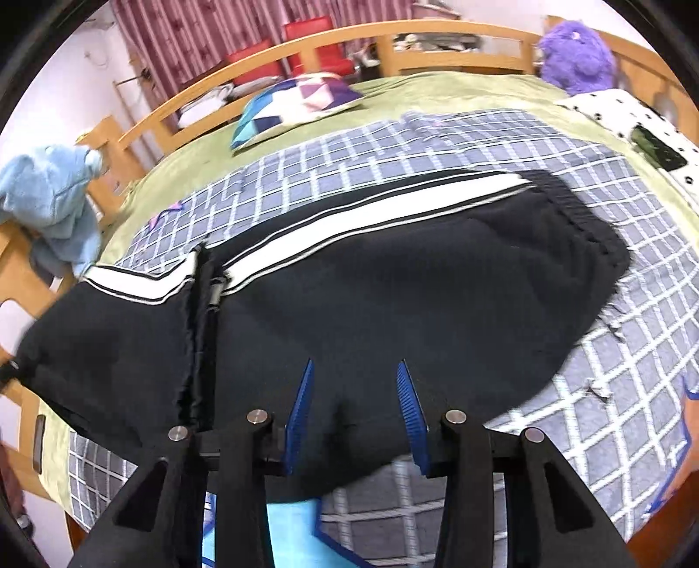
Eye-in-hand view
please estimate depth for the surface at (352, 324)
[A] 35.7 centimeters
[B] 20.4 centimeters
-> B
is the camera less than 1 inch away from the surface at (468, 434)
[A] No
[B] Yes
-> A
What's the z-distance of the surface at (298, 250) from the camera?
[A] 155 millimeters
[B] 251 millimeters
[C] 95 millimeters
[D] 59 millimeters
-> B
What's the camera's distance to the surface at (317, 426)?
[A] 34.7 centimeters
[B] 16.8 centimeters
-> B
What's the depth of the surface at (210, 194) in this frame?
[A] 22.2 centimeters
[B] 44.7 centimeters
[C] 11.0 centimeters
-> B
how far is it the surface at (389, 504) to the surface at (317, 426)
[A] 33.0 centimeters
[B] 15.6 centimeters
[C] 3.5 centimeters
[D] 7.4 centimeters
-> D
